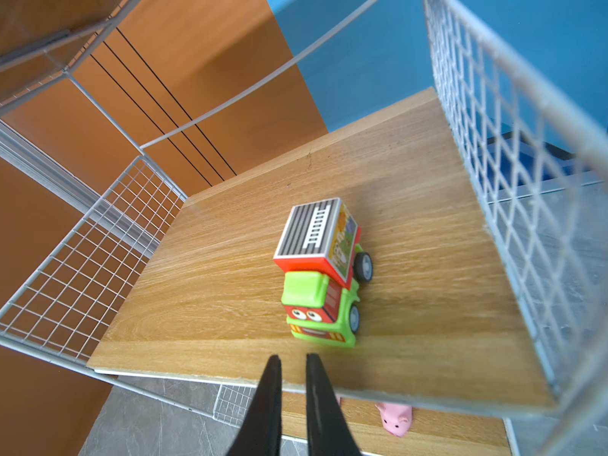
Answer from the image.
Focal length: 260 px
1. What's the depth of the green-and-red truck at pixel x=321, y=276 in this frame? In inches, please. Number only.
3.9
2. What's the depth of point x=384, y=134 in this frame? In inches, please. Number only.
7.4
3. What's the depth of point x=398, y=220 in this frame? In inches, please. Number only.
5.3
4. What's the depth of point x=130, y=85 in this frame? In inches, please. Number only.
15.4
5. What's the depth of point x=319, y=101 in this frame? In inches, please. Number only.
14.4
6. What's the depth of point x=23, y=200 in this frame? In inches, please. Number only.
20.5
